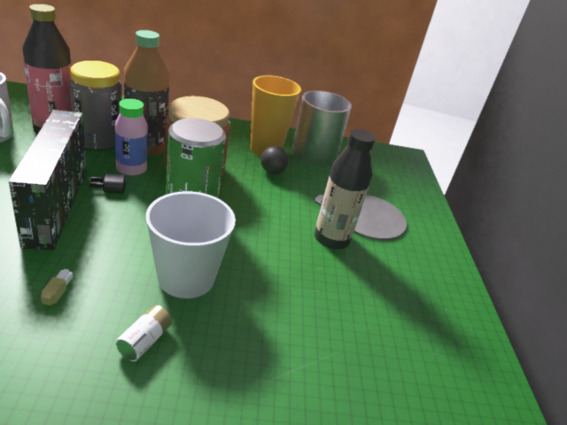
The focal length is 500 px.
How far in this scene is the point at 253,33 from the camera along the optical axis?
105.2 centimetres

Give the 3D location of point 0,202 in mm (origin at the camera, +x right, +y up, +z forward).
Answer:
(-343, 12, 602)

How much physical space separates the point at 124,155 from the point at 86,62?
14.9cm

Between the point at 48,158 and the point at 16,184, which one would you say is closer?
the point at 16,184

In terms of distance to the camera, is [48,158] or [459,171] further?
[459,171]

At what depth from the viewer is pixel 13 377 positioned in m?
0.424

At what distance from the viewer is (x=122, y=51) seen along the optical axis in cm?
107.9

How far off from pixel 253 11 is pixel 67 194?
0.619 meters

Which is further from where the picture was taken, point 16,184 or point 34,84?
point 34,84

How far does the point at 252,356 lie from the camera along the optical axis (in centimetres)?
48.5

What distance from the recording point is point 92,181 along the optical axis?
66.8cm

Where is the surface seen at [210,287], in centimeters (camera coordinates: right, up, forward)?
(-8.0, -8.2, 54.3)

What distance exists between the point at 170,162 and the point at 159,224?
0.090 metres

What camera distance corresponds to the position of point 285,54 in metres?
1.077

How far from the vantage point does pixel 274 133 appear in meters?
0.771

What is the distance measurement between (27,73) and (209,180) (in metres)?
0.323

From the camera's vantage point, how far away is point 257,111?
0.757 metres
